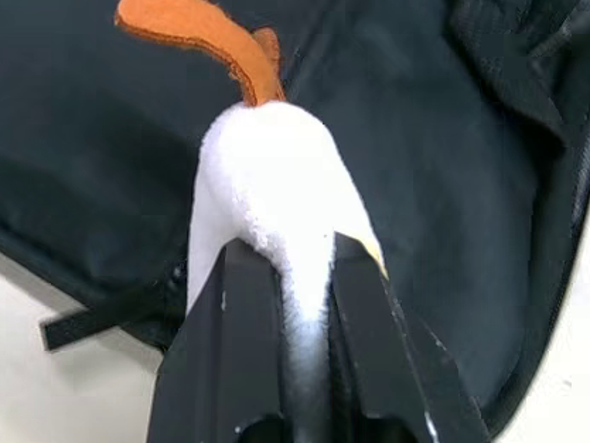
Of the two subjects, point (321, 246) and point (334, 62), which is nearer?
point (321, 246)

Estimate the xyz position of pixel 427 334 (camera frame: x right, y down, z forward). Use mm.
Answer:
(16, 14, 71)

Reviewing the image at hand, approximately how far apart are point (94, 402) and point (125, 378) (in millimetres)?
10

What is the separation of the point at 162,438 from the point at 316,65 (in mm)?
136

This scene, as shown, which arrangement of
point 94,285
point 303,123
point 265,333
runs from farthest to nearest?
point 94,285 → point 303,123 → point 265,333

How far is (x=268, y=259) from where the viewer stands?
7.6 centimetres

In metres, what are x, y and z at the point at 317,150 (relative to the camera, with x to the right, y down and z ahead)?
(0.003, -0.011, 0.086)

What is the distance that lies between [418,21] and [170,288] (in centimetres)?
12.3

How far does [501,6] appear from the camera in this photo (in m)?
0.19

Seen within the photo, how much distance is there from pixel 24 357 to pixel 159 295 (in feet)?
0.14

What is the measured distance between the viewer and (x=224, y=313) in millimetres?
67

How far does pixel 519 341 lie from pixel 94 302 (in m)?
0.12

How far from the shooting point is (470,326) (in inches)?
6.35

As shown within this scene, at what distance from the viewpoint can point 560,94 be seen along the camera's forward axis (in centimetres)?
19.0

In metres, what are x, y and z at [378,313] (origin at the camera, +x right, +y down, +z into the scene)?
(0.010, 0.011, 0.069)

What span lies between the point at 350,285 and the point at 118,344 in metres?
0.10

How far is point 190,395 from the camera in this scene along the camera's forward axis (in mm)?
62

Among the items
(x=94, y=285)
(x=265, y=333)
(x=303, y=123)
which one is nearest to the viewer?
(x=265, y=333)

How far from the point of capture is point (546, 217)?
17.9cm

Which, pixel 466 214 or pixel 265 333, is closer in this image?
pixel 265 333

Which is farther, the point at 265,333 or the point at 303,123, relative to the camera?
the point at 303,123

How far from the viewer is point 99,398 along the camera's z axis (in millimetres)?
146

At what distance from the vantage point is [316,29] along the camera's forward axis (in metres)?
0.18
